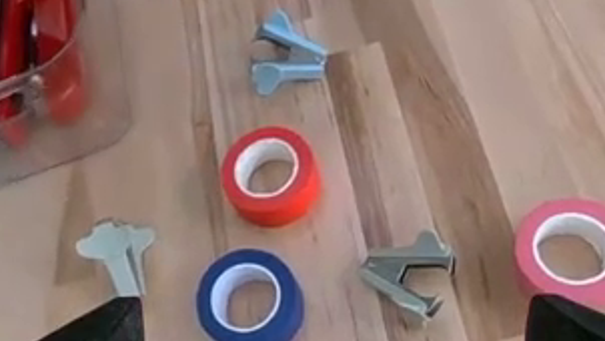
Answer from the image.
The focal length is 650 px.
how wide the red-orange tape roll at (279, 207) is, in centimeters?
About 6.0 centimeters.
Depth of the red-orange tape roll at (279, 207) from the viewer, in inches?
16.2 inches or so.
